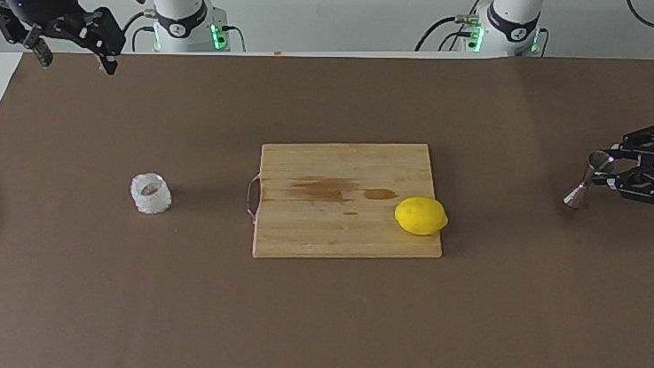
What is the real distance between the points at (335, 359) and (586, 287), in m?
0.44
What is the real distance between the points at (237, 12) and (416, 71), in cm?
93.5
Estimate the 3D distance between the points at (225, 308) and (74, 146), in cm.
47.6
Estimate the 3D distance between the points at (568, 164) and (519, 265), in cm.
25.4
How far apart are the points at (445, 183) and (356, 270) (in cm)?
25.2
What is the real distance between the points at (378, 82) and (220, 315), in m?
0.60
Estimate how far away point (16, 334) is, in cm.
86.9
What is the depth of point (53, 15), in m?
0.62
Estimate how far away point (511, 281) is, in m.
0.93
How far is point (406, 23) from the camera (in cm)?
196.6
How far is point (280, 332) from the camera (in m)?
0.88
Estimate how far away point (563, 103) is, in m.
1.17
